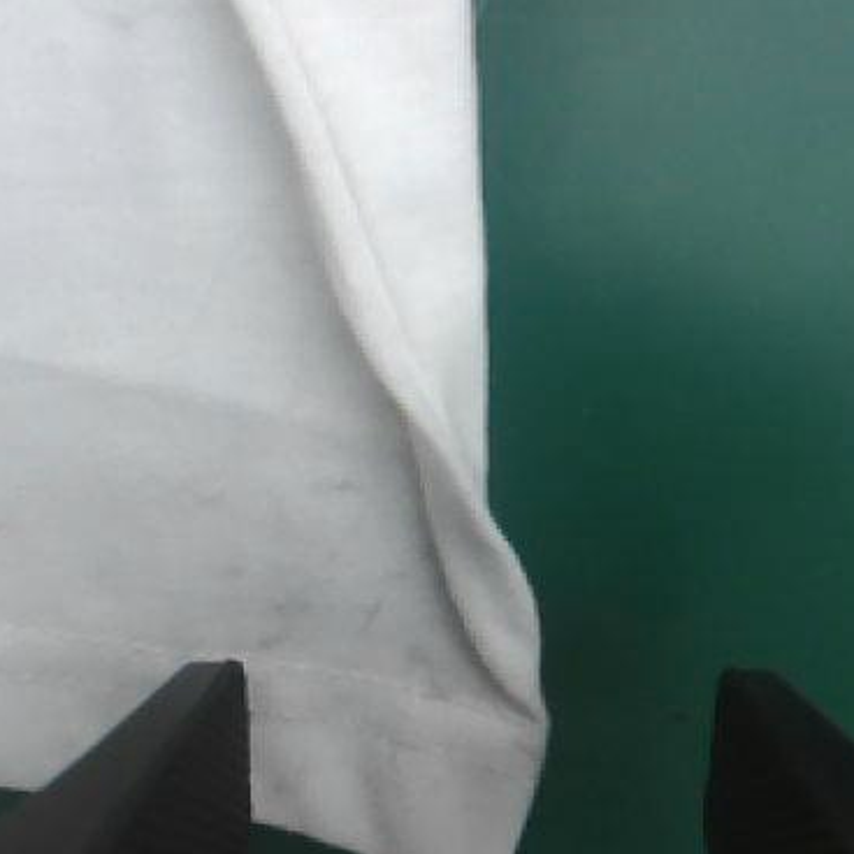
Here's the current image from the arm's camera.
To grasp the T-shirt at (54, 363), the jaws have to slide left.
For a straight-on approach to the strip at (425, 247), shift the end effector 0.6 centimetres left and 5.1 centimetres up.
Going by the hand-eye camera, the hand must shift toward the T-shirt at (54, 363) up.
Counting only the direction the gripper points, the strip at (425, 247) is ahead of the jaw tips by 1.5 centimetres.
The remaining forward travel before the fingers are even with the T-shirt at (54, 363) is 1.5 centimetres.
